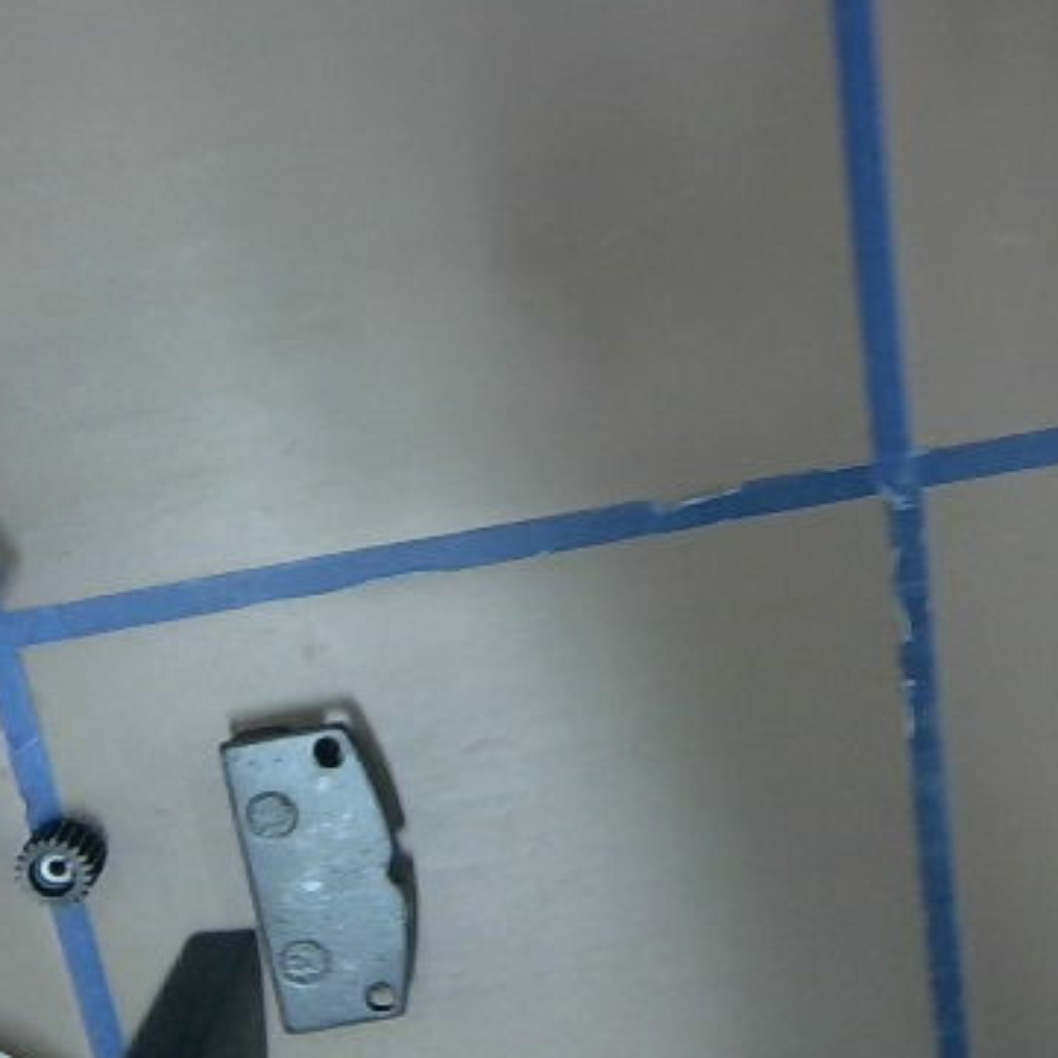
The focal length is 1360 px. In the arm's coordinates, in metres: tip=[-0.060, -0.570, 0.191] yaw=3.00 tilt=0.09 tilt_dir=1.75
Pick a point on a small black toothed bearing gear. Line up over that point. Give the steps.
Small black toothed bearing gear: pixel (63, 860)
Going straight down, the gripper lands at: (592, 533)
Gap right in the image ≈ -0.143 m
Gap up in the image ≈ -0.085 m
Image right, in the arm's axes = (cos(yaw), sin(yaw)) = (cos(3.00), sin(3.00)) = (-0.990, 0.141)
Image up, in the arm's axes = (-sin(yaw), cos(yaw)) = (-0.141, -0.990)
Move = gap right × image right + gap up × image up = -0.143 × (-0.990, 0.141) + (-0.085) × (-0.141, -0.990) = (0.154, 0.064) m
Goal = tip + move = (-0.060, -0.570) + (0.154, 0.064) = (0.094, -0.506) m
Length of the move = √(0.154² + 0.064²) = 0.167 m
Lined up before moving (within 0.02 m)? 0.167 ≥ 0.02, so no
